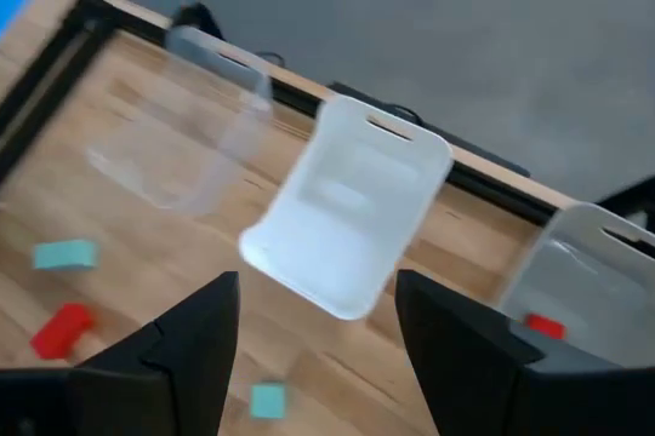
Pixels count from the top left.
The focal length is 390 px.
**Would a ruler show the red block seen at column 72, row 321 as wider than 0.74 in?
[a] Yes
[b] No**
[a]

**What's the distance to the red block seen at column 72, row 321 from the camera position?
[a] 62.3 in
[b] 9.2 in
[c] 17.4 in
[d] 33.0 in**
[c]

